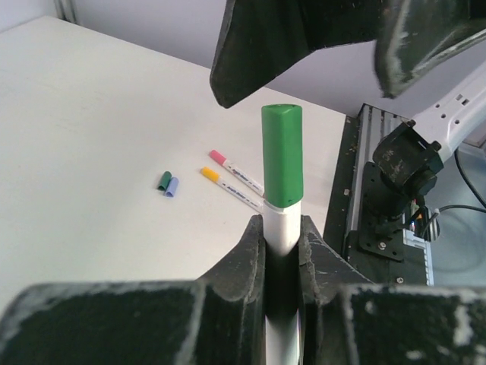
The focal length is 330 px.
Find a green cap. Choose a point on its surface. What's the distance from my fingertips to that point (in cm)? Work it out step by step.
Where the fingertips would meet: at (284, 222), depth ~ 14.9 cm
Green cap: at (282, 114), depth ~ 9.4 cm
Ahead = object depth - fingertip depth = 9.4 - 14.9 = -5.5 cm
Right of the fingertips ~ 0.0 cm
Down from the fingertips ~ -3.8 cm
Total distance = sqrt(ahead**2 + right**2 + down**2) = sqrt((-5.5)**2 + 0.0**2 + (-3.8)**2) = 6.7 cm
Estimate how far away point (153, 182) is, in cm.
47.1
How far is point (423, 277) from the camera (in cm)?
46.4
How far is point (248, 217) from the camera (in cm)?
47.1
